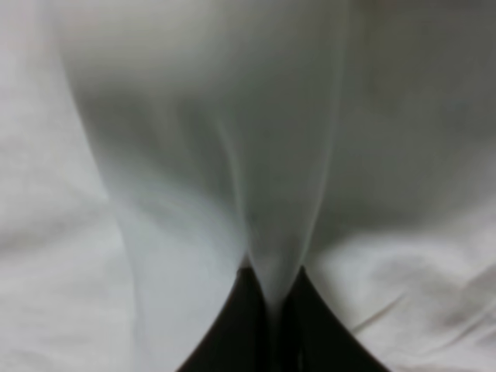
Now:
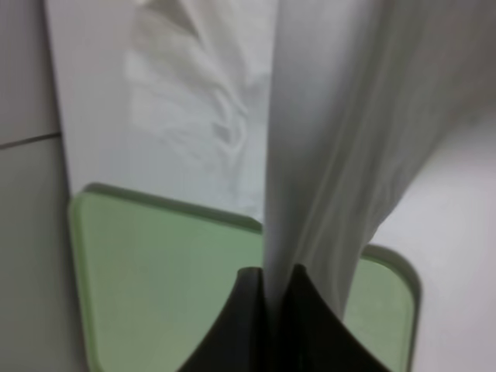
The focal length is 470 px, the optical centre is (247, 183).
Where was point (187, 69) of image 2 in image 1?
out of view
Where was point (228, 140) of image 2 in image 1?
out of view
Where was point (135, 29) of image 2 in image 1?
out of view
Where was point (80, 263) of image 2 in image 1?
out of view
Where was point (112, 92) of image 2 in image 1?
out of view
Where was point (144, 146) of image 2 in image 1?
out of view
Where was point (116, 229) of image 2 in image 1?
out of view
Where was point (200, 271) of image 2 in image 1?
out of view
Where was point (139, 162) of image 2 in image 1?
out of view
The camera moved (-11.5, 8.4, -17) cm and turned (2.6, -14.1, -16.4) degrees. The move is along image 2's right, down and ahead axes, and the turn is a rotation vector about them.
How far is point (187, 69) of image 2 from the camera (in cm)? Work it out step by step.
In image 1: out of view, so can't triangulate
Depth by eye ≈ 39.6 cm
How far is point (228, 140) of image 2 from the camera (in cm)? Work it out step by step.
In image 1: out of view, so can't triangulate
Depth by eye ≈ 39.9 cm
